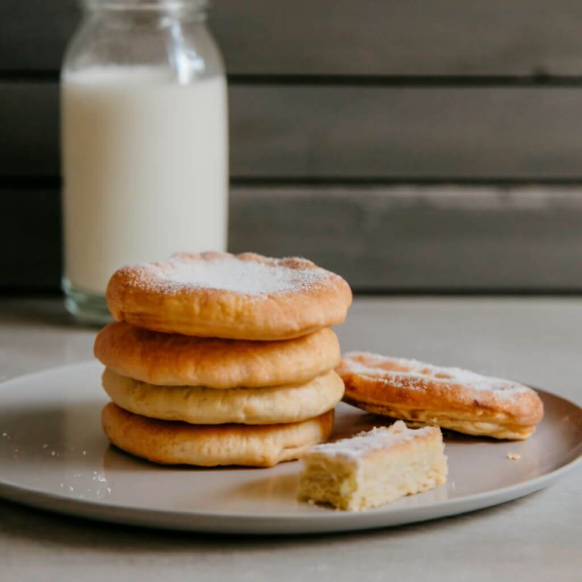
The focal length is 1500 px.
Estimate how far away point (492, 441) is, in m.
0.651
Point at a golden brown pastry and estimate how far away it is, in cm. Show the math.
Pixel: (214, 358)
Opposite edges: (95, 354), (338, 361)
Size in pixels = sqrt((338 - 95)^2 + (361 - 354)^2) = 243 px
Actual size: about 9.9 cm
Depth = focal length * actual size / size in pixels = 1500 * 9.9 / 243 = 61.1 cm
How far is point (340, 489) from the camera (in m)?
0.558
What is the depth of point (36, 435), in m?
0.649
